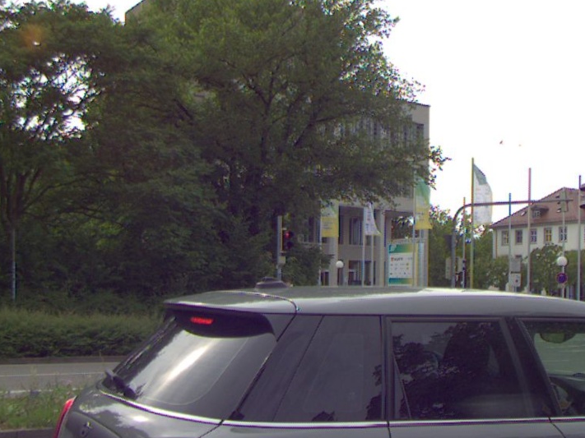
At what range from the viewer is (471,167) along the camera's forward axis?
2033 inches

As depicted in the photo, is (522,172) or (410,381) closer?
(410,381)

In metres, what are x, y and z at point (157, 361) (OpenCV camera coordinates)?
(-0.57, 0.58, 3.39)

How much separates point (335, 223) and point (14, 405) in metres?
72.4

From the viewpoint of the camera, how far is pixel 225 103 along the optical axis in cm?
3225

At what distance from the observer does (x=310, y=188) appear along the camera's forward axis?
3869 cm

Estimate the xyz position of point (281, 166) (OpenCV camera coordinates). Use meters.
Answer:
(-0.47, -2.23, 36.55)

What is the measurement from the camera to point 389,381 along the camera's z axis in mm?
3774

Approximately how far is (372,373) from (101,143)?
30339 mm

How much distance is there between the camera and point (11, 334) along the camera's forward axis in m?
17.2

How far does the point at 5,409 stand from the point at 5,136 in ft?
65.7

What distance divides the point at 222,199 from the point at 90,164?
7734 millimetres

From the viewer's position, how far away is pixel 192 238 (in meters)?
28.3

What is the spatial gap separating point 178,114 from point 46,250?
508 inches

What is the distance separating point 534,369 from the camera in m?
3.02

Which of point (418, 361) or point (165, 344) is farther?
point (418, 361)

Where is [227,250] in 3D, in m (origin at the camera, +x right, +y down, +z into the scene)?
(-2.40, 1.14, 29.73)

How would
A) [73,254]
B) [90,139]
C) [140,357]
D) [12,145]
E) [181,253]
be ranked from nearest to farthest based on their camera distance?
[140,357] < [12,145] < [73,254] < [181,253] < [90,139]

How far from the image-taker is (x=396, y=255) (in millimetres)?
59267

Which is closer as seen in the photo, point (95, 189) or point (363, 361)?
point (363, 361)

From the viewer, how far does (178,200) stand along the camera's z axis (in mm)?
27879

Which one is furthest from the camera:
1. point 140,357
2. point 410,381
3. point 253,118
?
point 253,118

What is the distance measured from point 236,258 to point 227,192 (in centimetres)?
629
